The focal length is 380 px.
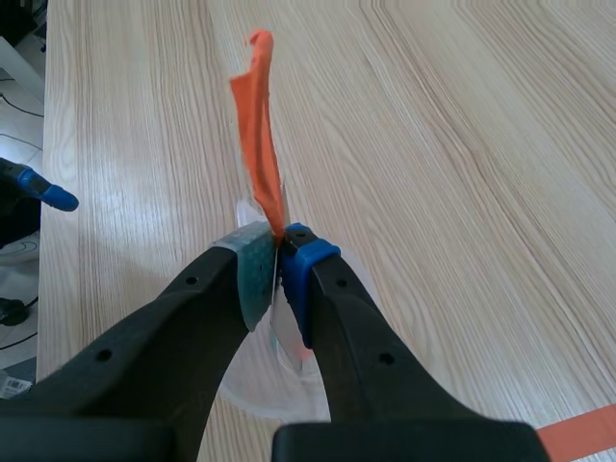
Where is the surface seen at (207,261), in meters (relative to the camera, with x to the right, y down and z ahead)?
(-0.027, 0.008, 0.097)

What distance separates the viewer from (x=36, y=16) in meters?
1.551

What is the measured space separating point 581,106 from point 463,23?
148 mm

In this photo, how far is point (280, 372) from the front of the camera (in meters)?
0.266

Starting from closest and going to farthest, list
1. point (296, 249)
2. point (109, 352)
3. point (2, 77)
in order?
point (109, 352), point (296, 249), point (2, 77)

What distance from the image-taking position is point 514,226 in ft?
0.960

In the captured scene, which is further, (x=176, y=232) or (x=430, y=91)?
(x=430, y=91)

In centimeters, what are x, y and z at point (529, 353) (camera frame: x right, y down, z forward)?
(14.6, 8.5, 25.3)

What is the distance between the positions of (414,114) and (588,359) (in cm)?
23.8

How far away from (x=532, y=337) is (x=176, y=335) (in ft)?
0.855

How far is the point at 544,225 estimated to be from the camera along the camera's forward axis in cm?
29.0

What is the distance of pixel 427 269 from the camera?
0.286 metres

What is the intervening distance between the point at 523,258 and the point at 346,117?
0.196 metres

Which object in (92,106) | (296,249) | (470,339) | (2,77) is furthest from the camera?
(2,77)

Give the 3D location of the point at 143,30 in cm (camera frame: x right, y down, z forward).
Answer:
(-20.2, -23.6, 44.1)

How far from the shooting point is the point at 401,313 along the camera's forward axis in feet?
0.901

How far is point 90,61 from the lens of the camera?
0.428 m

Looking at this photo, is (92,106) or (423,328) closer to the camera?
(423,328)

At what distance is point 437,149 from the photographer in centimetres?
33.1

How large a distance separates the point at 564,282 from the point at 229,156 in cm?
29.4

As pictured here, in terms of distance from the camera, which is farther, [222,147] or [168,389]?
[222,147]

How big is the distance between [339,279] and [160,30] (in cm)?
46.3

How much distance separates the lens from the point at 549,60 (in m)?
0.359
